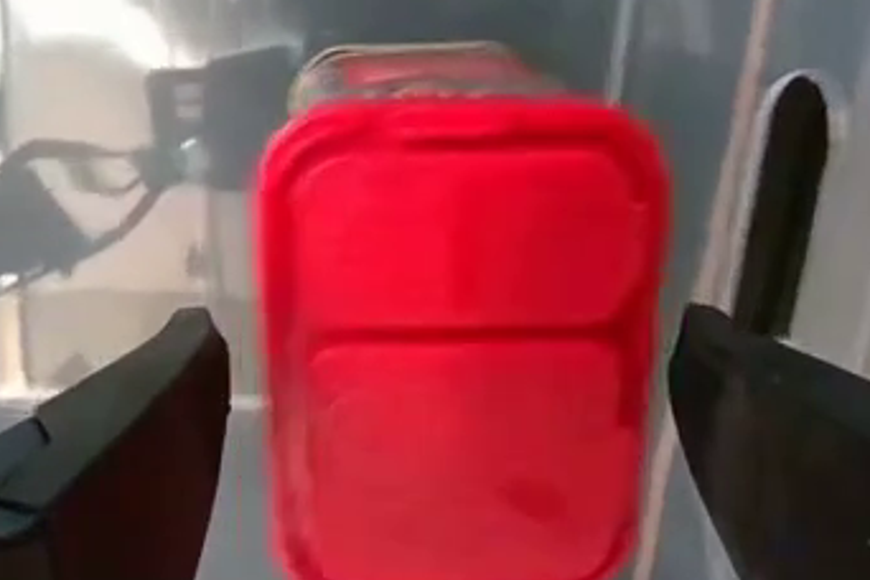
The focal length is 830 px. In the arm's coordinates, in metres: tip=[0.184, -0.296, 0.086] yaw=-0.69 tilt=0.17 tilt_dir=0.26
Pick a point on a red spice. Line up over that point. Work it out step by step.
Red spice: pixel (461, 342)
Going straight down, the gripper lands at: (446, 359)
Offset right in the image ≈ 0.000 m
Offset up in the image ≈ 0.004 m
Image right, in the arm's axes = (cos(yaw), sin(yaw)) = (cos(-0.69), sin(-0.69)) = (0.771, -0.637)
Image up, in the arm's axes = (-sin(yaw), cos(yaw)) = (0.637, 0.771)
Move = offset right × image right + offset up × image up = 0.000 × (0.771, -0.637) + 0.004 × (0.637, 0.771) = (0.003, 0.003) m
New position = tip + move = (0.184, -0.296) + (0.003, 0.003) = (0.187, -0.293) m
Length of the move = √(0.003² + 0.003²) = 0.004 m
Already lined up (within 0.02 m)? 0.004 < 0.02, so yes
